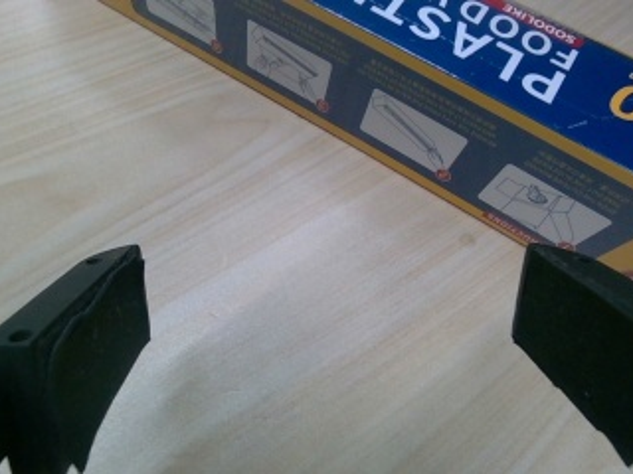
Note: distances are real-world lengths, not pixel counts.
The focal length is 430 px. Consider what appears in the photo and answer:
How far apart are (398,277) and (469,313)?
1.10 inches

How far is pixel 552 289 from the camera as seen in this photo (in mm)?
86

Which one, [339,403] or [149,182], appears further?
[149,182]

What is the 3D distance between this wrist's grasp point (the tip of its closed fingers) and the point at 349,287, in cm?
4.2

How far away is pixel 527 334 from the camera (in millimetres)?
95

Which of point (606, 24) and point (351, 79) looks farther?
point (606, 24)

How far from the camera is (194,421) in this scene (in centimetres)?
12.6

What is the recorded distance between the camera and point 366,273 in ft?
0.516

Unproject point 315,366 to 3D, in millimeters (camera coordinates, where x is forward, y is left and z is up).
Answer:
(139, 1, -42)

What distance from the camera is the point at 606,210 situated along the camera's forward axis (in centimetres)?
13.9

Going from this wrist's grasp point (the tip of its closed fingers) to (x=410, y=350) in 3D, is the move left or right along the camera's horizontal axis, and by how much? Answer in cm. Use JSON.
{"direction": "right", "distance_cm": 2.9}

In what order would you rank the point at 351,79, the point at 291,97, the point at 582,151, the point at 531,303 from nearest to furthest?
the point at 531,303, the point at 582,151, the point at 351,79, the point at 291,97

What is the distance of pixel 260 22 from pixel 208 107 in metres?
0.041

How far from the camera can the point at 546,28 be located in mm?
143

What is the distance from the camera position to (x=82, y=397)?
0.068 meters

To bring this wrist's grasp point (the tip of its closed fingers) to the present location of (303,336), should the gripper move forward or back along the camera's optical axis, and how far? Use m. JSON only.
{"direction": "forward", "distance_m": 0.029}

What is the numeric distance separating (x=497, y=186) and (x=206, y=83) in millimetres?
125

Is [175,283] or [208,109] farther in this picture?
[208,109]

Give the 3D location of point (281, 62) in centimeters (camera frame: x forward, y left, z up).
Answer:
(16.6, 1.4, 6.8)

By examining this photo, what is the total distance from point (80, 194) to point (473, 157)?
141 millimetres

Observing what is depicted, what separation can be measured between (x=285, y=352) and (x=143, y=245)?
6.2cm

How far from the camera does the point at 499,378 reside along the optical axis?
0.149 metres

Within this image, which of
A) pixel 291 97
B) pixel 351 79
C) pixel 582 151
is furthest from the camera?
pixel 291 97

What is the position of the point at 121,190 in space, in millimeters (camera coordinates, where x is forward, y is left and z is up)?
(155, 72, 17)

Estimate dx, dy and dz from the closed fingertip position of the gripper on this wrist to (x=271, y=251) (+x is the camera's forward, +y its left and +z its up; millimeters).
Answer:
(41, 18, 2)

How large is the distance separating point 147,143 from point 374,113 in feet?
0.291

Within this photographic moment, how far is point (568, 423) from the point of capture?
14.6 centimetres
